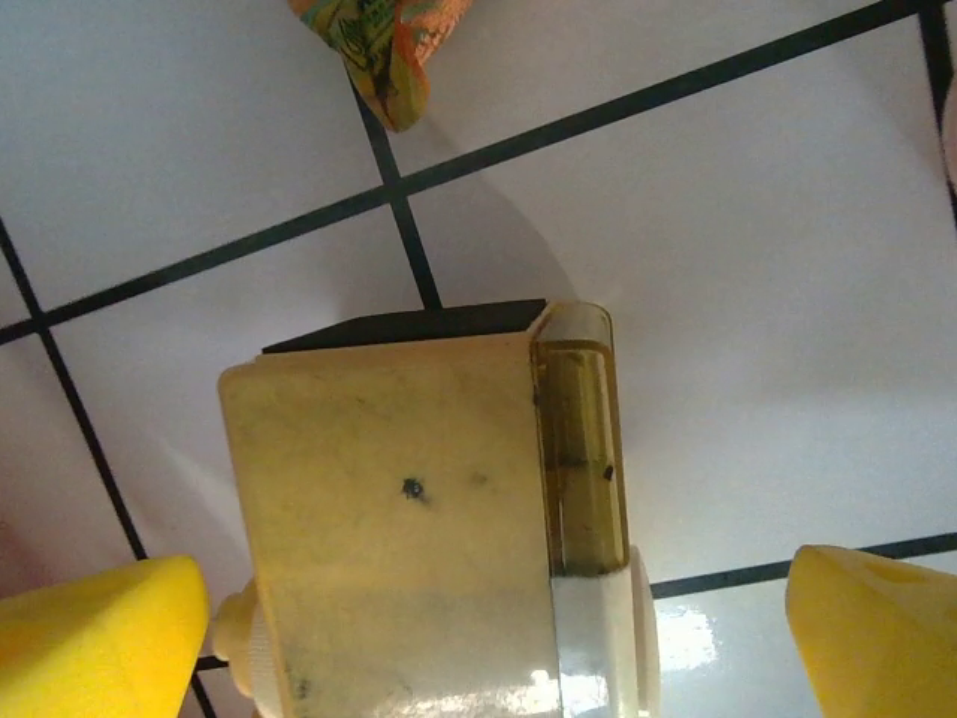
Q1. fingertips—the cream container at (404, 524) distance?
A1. I estimate 1.9 centimeters.

